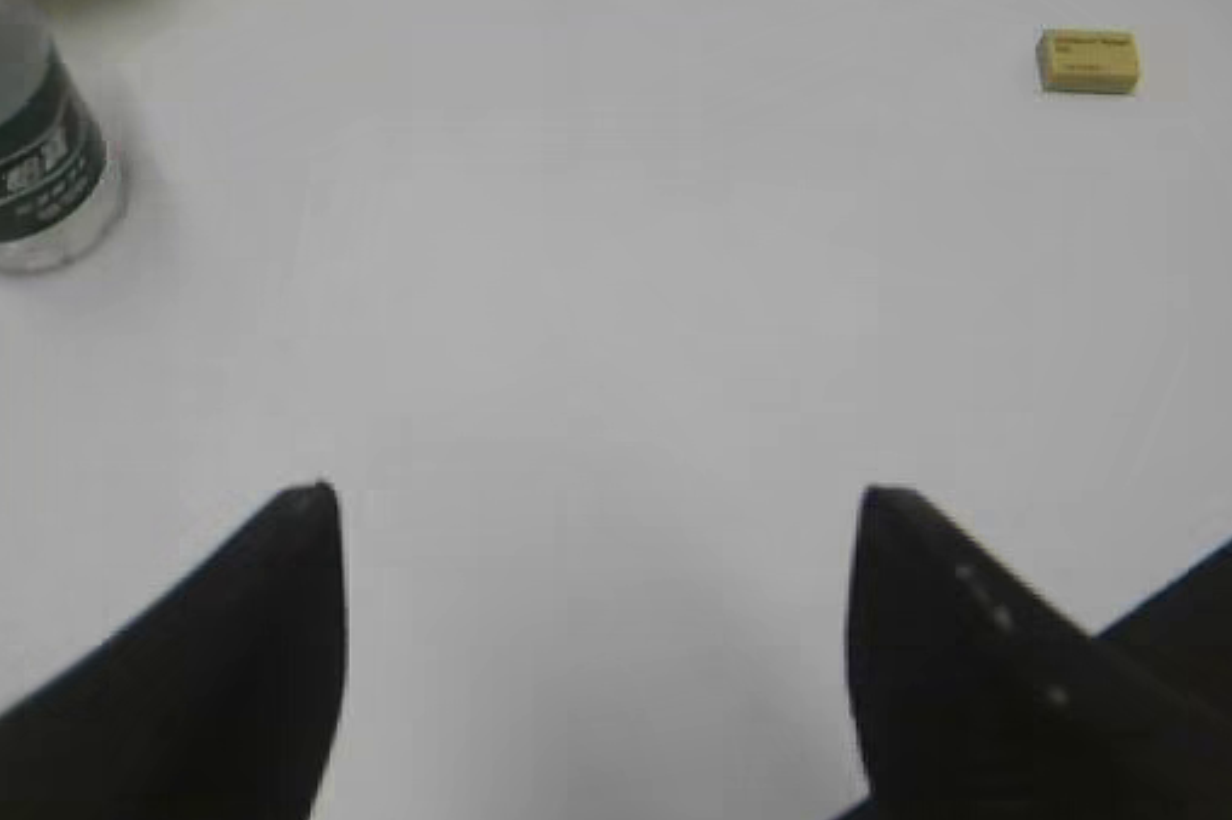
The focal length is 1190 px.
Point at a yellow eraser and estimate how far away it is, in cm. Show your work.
Position in the image: (1082, 59)
Opposite edges: (1039, 61), (1138, 61)
Size in the image = 1138 - 1039 = 99 px
Physical size ≈ 3.4 cm
Depth = focal length * physical size / size in the image = 1190 * 3.4 / 99 = 40.9 cm
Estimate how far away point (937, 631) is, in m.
0.094
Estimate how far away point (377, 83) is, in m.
0.442
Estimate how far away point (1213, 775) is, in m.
0.071
